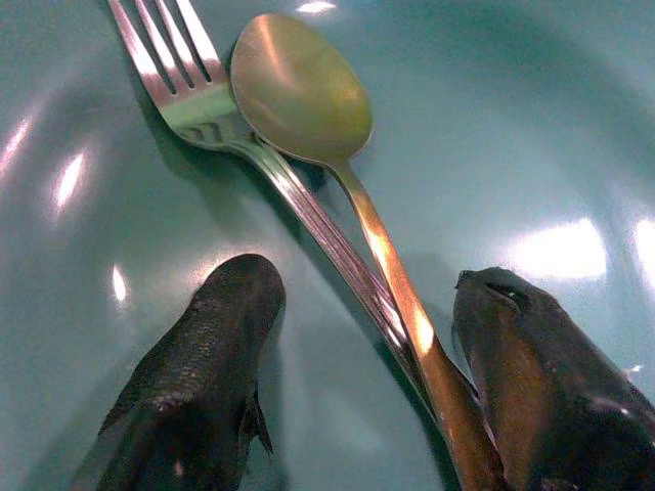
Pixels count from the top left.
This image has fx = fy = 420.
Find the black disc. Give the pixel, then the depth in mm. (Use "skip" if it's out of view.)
skip
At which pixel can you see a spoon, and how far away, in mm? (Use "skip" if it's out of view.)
(298,86), 117 mm
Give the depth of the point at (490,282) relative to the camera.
about 87 mm
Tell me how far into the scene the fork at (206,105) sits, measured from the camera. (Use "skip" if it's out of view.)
about 115 mm
